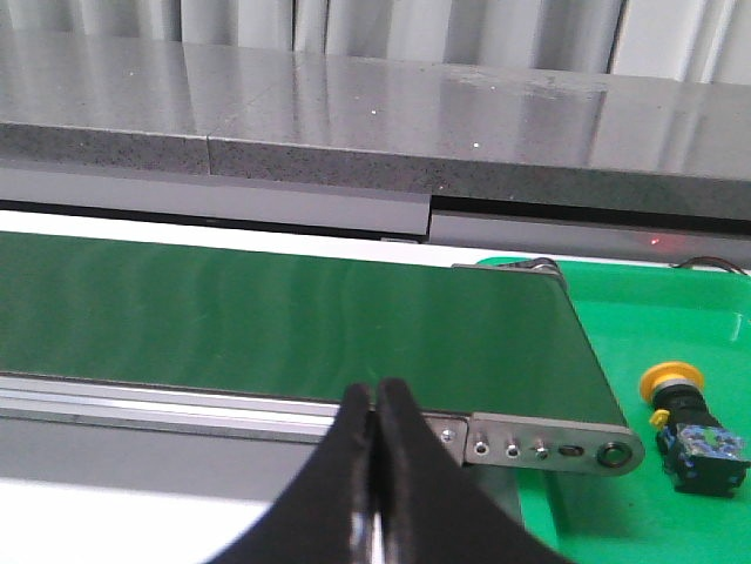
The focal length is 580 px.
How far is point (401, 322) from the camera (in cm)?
33.7
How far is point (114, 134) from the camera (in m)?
0.55
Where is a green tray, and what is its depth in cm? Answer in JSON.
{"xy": [657, 304], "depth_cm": 49.6}
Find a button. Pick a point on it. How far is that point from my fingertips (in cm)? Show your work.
Where the fingertips would meet: at (386, 427), depth ≈ 11.7 cm
Button: at (694, 427), depth ≈ 32.8 cm
Forward = object depth - fingertip depth = 32.8 - 11.7 = 21.1 cm
Right of the fingertips ≈ 17.8 cm
Down from the fingertips ≈ 5.7 cm
Total distance = √(forward² + right² + down²) = √(21.1² + 17.8² + 5.7²) = 28.2 cm
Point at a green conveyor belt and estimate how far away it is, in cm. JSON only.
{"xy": [292, 317], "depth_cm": 33.5}
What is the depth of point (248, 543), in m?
0.06
